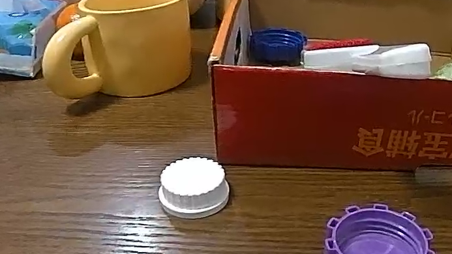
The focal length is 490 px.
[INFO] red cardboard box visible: yes
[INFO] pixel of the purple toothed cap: [377, 249]
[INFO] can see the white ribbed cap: yes
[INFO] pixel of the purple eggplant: no purple eggplant in view
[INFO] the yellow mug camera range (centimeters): 36.3
